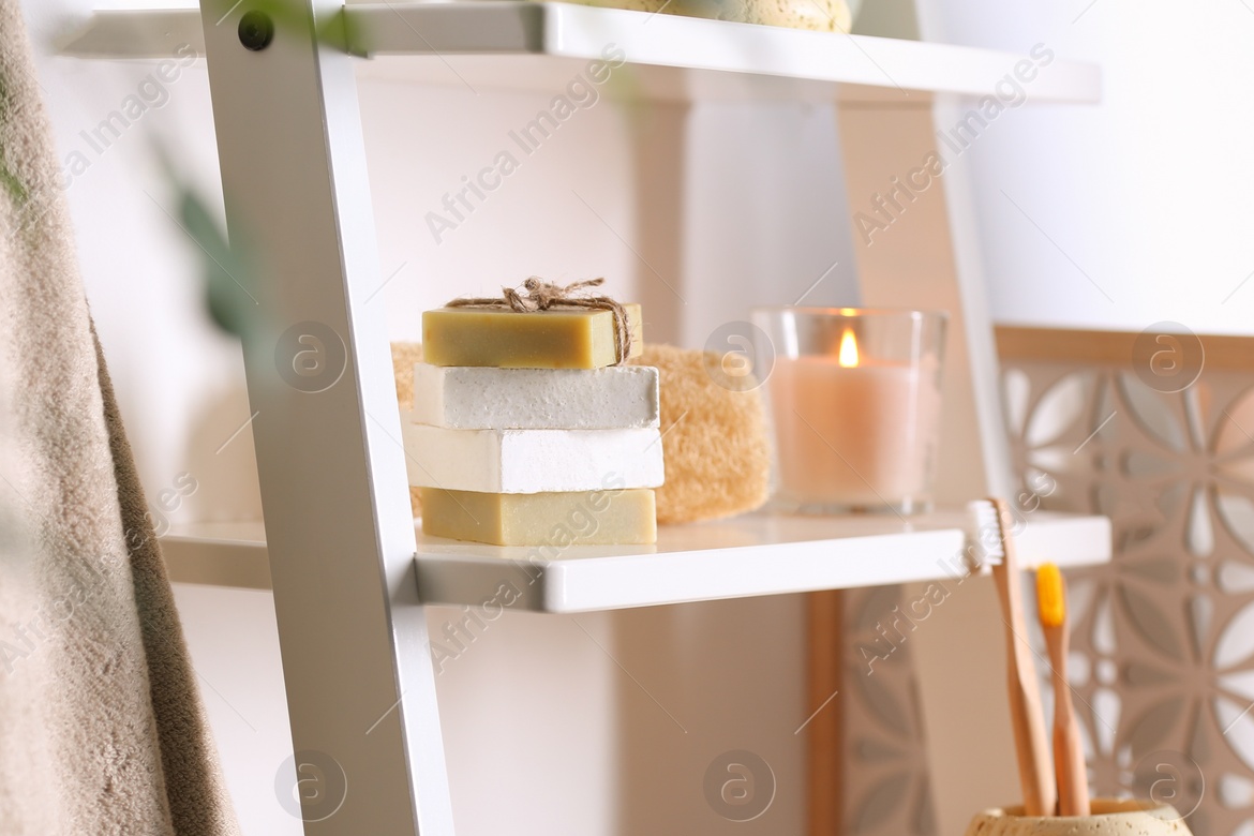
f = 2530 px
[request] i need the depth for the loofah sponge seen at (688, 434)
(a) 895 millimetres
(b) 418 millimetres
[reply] a
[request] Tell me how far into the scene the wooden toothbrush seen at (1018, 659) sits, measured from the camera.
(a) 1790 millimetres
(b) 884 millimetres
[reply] b
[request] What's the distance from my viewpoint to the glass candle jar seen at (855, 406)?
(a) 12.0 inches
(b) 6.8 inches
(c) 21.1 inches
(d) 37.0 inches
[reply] d
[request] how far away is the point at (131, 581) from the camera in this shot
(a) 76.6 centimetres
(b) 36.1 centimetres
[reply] a
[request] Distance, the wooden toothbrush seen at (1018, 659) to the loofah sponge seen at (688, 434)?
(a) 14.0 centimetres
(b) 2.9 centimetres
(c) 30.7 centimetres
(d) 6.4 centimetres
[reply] a
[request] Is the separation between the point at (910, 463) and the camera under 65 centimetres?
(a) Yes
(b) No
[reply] b
